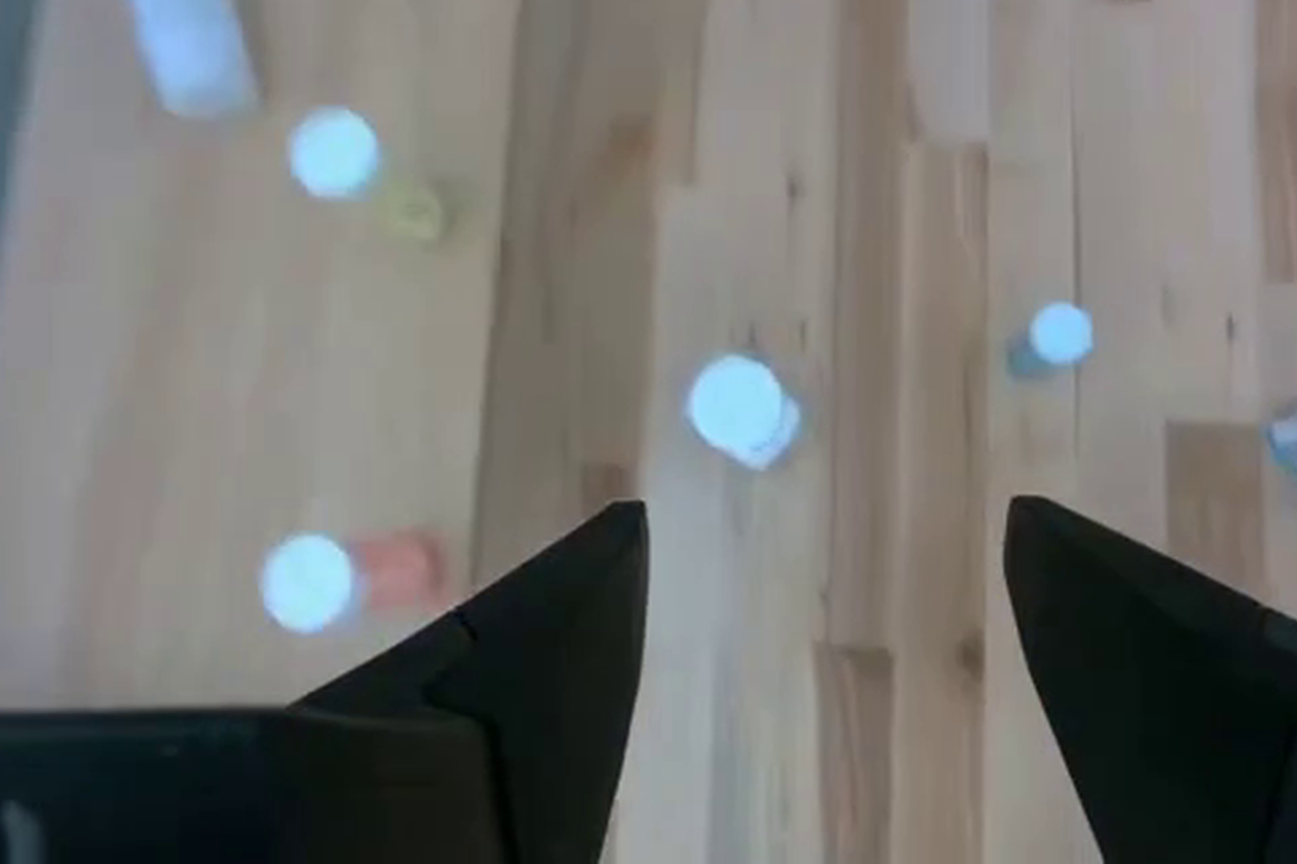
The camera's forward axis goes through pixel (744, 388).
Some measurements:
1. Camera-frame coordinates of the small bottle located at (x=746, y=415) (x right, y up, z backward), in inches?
[0.0, -0.4, -14.3]
